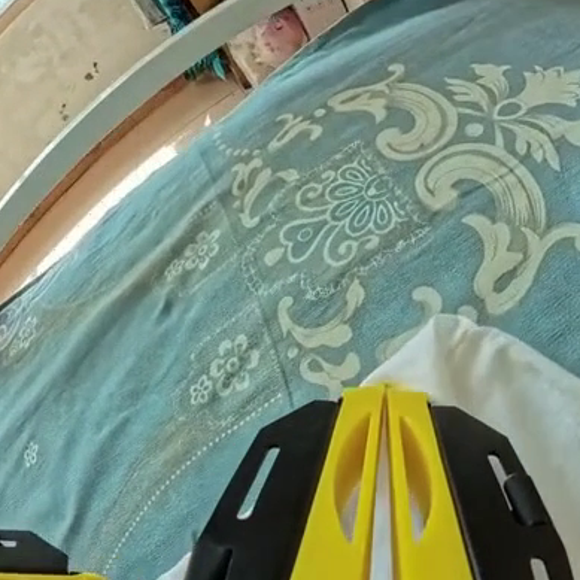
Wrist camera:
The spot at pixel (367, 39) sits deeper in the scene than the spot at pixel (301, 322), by 14 centimetres.
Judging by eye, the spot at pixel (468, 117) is 27 centimetres from the camera.
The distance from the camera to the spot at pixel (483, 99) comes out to 27 centimetres.
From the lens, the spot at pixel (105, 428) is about 29 centimetres away.
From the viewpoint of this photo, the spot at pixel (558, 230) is 19 centimetres away.
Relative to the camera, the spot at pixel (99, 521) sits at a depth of 25 centimetres.
